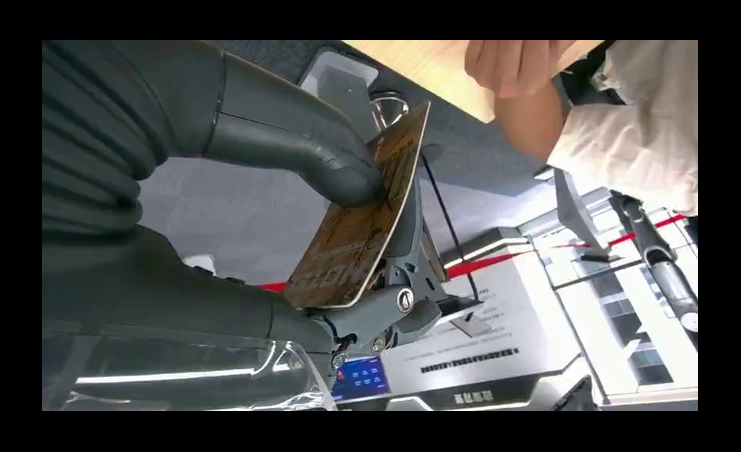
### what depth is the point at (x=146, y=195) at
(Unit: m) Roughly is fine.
1.8 m

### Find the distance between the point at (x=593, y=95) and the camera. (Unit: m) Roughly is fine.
0.8 m

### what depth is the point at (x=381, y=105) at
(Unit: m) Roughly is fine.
1.7 m

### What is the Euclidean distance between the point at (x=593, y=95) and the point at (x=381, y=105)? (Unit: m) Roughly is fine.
1.1 m

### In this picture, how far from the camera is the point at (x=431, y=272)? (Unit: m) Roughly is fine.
1.2 m

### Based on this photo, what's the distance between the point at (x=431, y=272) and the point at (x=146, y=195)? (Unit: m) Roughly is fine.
1.6 m

